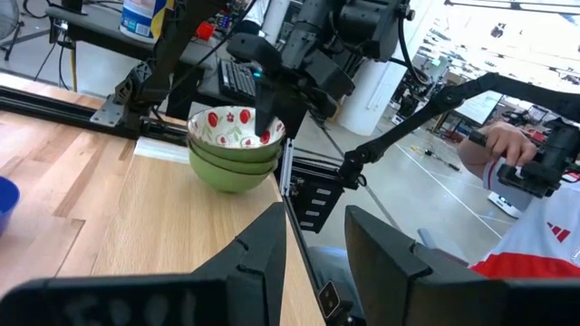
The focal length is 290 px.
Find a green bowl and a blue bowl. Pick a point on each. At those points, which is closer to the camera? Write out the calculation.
Green bowl: at (228, 181), depth ≈ 34.8 cm
Blue bowl: at (9, 189), depth ≈ 39.1 cm
Comparison: 34.8 < 39.1
Answer: green bowl
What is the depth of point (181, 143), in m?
0.707
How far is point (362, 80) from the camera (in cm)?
422.6
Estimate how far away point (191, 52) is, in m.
1.018
